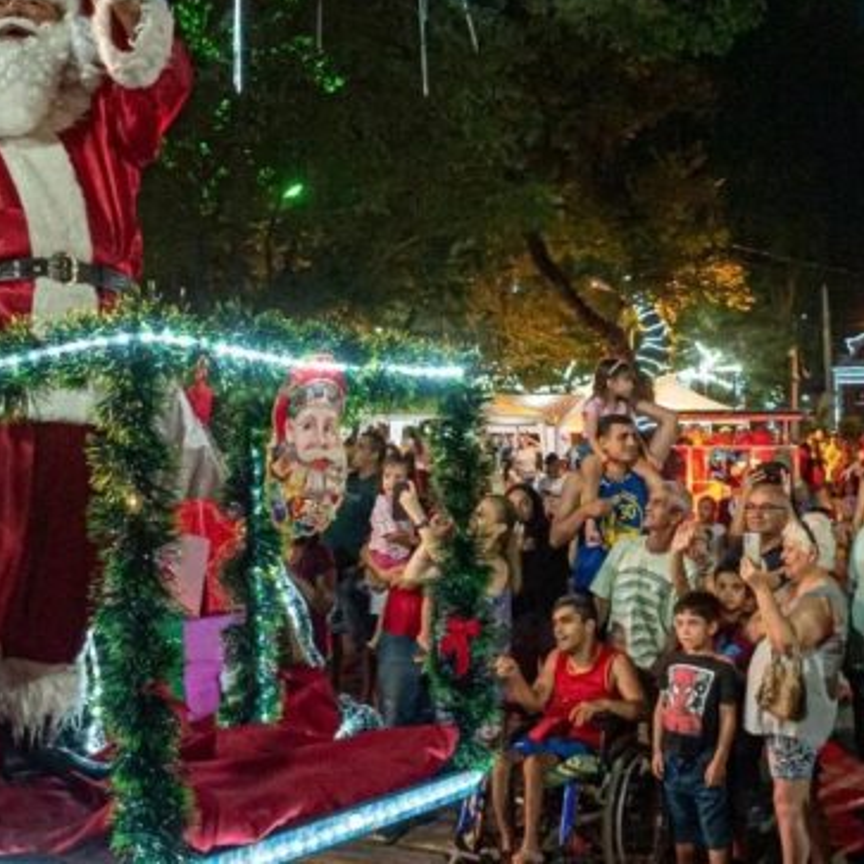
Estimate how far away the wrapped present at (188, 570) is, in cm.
544.7
